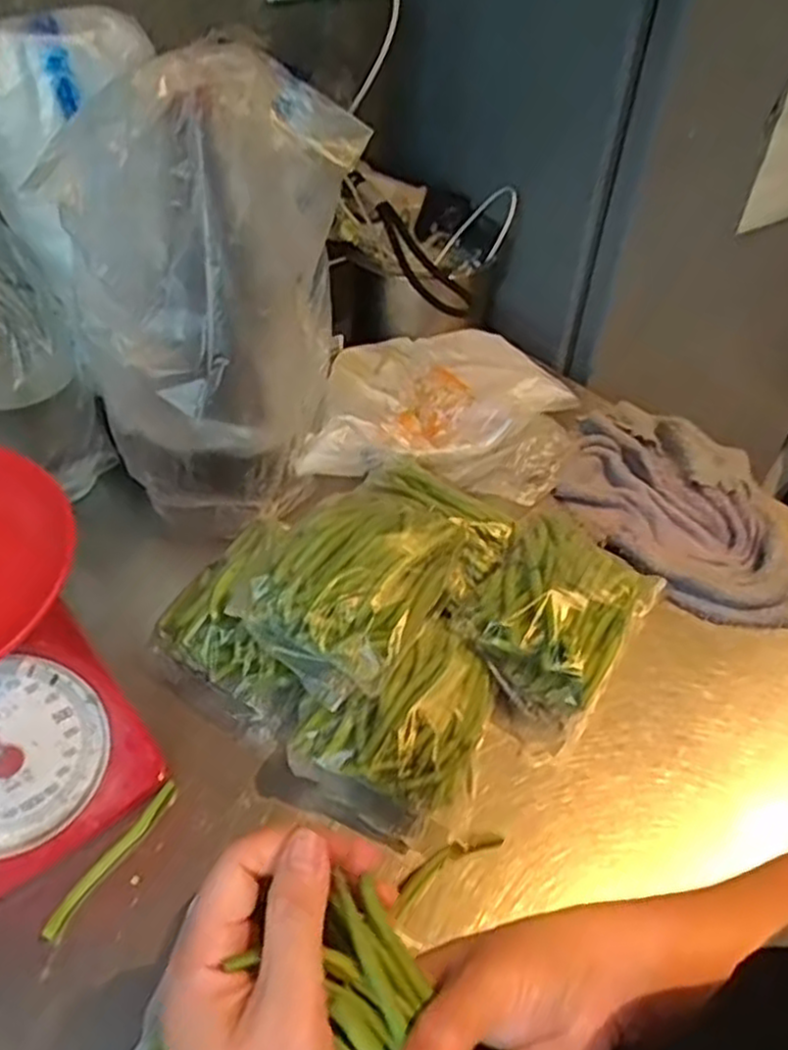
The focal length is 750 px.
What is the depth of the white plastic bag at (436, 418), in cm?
61.4
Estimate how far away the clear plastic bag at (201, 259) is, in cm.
49.2
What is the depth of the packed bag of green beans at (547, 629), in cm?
49.1
